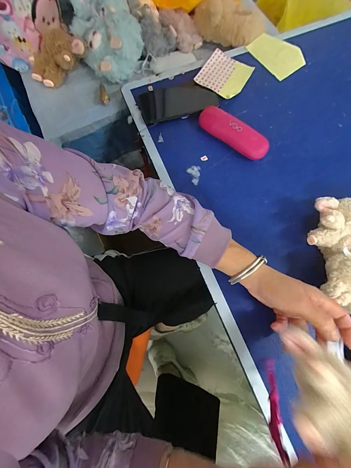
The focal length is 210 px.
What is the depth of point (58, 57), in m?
0.449
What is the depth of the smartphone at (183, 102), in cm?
45.1
